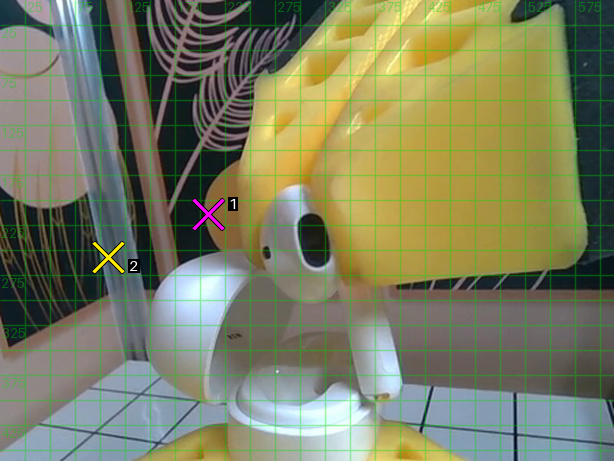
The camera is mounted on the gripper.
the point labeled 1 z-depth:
0.833m.
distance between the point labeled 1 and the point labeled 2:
0.192m.
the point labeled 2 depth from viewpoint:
0.875m.
